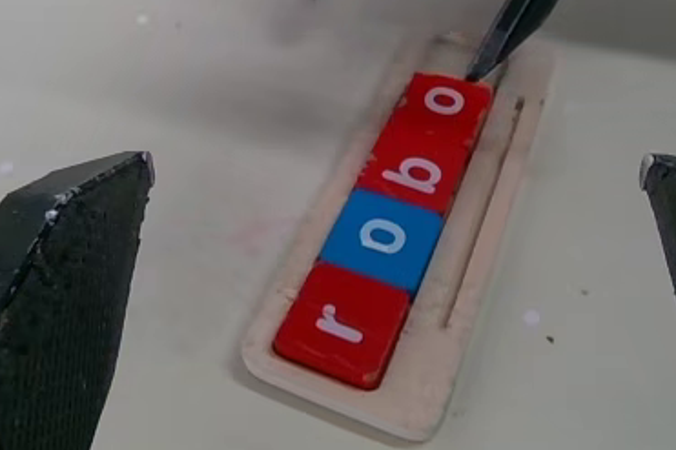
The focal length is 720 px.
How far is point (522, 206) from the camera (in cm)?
24.1
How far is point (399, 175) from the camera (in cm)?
24.1
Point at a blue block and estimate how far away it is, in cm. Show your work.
Pixel: (363, 245)
Opposite edges: (338, 220), (431, 257)
Size in the image = √((431 - 338)² + (257 - 220)²) = 100 px
True size ≈ 3.1 cm
Distance = focal length × true size / size in the image = 720 × 3.1 / 100 = 22.3 cm
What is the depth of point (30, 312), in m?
0.066
